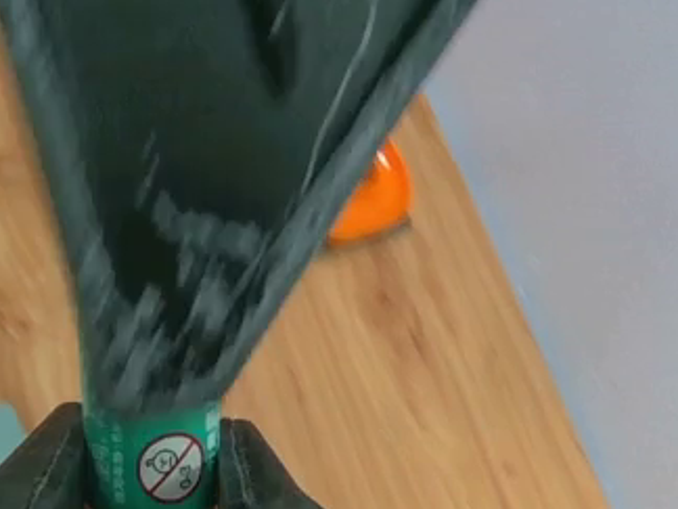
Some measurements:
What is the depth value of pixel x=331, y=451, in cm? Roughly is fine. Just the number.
52
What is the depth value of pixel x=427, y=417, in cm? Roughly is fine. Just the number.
60
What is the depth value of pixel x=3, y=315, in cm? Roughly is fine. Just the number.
42
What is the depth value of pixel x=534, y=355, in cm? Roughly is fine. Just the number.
71
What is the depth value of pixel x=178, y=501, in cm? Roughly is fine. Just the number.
12
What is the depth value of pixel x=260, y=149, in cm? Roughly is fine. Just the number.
8
